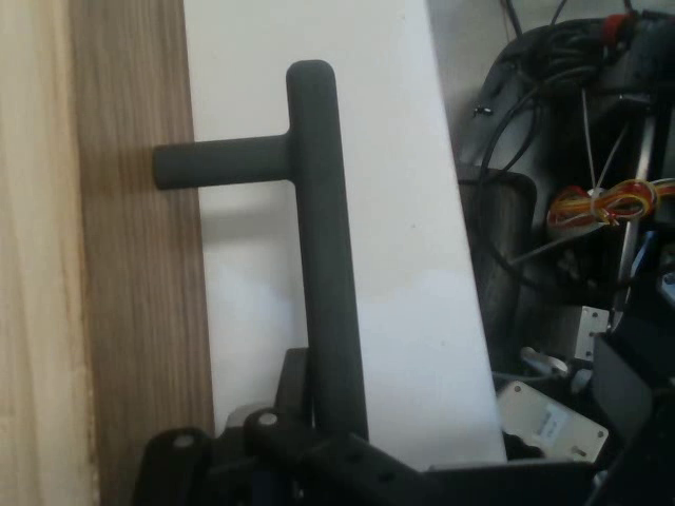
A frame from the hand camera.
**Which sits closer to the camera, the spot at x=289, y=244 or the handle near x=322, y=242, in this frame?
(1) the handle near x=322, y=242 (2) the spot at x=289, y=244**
1

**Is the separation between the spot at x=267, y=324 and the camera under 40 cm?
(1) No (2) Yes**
2

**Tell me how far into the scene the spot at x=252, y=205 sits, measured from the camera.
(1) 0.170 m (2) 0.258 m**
2

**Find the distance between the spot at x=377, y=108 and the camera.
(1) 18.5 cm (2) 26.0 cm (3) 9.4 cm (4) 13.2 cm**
2

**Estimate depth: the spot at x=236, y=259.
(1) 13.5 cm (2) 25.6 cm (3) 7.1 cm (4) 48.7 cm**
2

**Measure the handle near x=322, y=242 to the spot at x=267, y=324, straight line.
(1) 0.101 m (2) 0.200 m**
1

